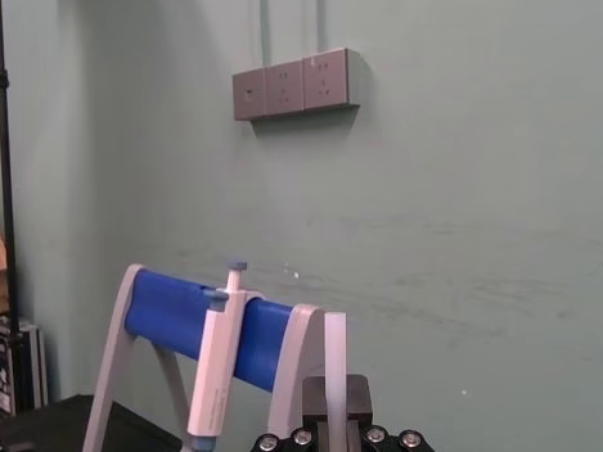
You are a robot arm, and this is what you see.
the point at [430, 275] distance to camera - 0.746m
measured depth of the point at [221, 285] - 1.062m
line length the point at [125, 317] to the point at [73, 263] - 1.050m
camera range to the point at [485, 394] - 0.707m
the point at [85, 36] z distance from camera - 1.359m
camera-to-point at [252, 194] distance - 0.977m
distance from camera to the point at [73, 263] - 1.510m
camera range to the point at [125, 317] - 0.576m
